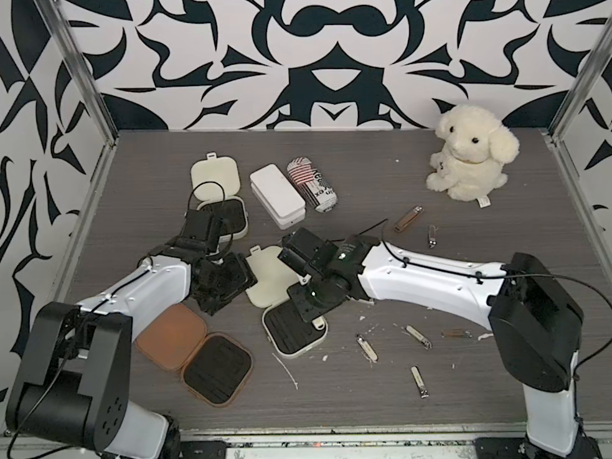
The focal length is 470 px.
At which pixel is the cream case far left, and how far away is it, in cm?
(216, 178), 111.3 cm
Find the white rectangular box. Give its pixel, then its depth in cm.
(268, 182), 106.4 cm
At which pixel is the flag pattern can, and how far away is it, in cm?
(302, 171), 110.3 cm
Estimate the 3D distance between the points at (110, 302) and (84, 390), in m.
0.095
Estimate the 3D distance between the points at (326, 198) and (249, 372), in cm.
39.9
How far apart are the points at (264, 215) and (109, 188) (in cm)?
38.7
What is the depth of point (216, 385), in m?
0.832
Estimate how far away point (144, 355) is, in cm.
83.4
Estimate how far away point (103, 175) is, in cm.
120.4
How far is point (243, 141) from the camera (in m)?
1.249
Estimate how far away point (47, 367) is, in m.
0.449
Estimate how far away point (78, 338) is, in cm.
48.9
